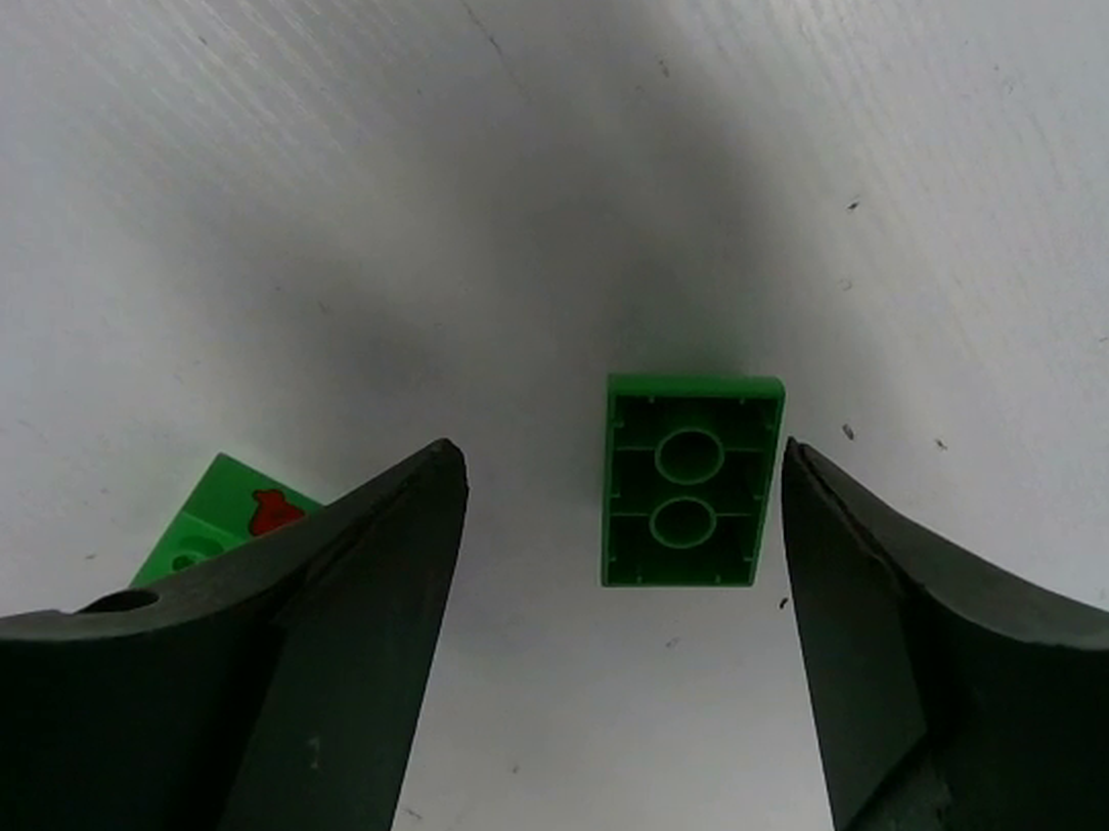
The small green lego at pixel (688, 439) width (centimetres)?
3.1
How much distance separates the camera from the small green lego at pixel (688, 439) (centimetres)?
15.0
